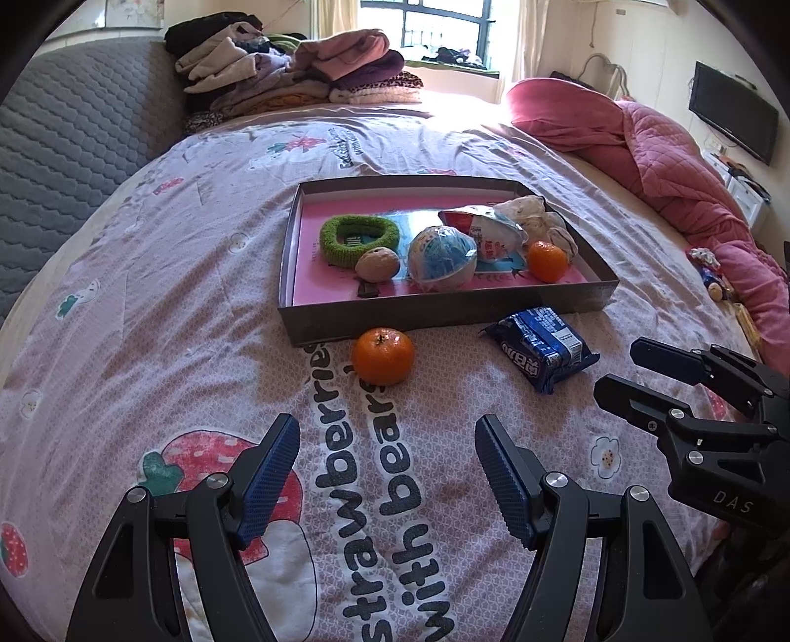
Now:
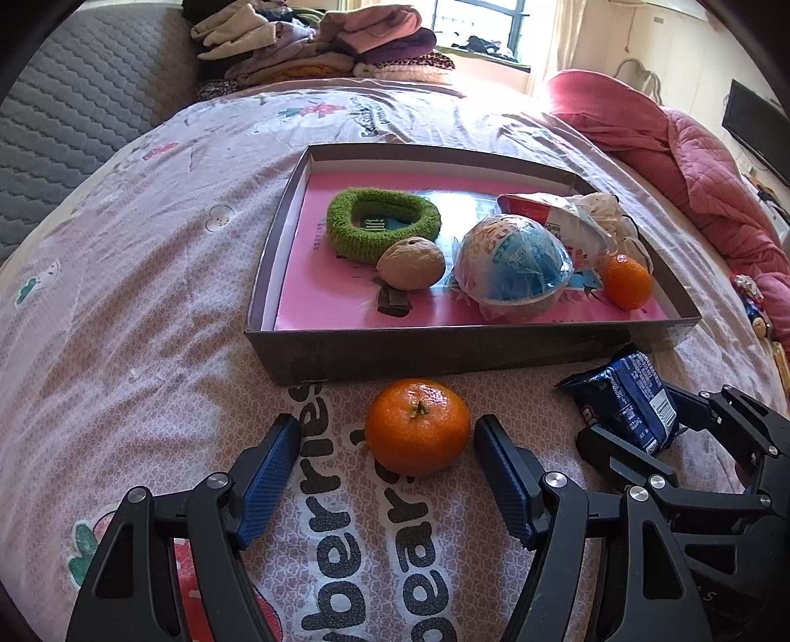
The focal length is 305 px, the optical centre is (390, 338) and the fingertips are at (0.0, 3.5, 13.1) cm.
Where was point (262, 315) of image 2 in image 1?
[284, 301]
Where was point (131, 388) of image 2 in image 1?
[189, 360]
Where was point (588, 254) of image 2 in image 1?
[505, 244]
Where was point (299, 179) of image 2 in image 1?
[296, 211]
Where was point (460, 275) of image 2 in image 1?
[409, 268]
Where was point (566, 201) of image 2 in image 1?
[490, 208]
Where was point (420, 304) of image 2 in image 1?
[385, 290]
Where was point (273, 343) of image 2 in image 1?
[293, 315]
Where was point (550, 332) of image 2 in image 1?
[470, 297]
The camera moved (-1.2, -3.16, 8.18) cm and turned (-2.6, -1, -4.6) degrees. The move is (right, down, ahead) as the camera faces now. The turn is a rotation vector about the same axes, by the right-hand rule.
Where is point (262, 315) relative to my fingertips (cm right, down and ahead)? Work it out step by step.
In image 1: (284, 301)
Lens distortion: small
Without the rotation = (284, 301) rotated by (2.6, 1, 4.6) degrees = (293, 279)
Disparity in y = 279 - 315 = -36 px
Pixels from centre = 279 - 338 = -59 px
Depth = (focal length · move down - pixels from centre · move ahead) / disparity = (305 · (-3.16) - (-59) · 8.18) / (-36) = (-963.8 - (-482.62)) / (-36) = -481.18 / (-36) = 13.4 cm
Right of the camera ≈ -6.0 cm
Down from the camera ≈ -1.1 cm
From the fingertips = (right, down, depth) - fingertips = (-6.0, -1.1, 13.4) - (0.0, 3.5, 13.1) = (-6.0, -4.6, 0.3) cm
Between the fingers? no
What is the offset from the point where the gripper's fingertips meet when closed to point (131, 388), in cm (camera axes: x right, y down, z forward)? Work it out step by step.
In image 1: (189, 360)
Lens distortion: too large to triangulate
Depth by eye ≈ 11.7 cm
Right of the camera ≈ -13.8 cm
Down from the camera ≈ 2.7 cm
From the fingertips = (right, down, depth) - fingertips = (-13.8, 2.7, 11.7) - (0.0, 3.5, 13.1) = (-13.8, -0.8, -1.4) cm
Between the fingers? no
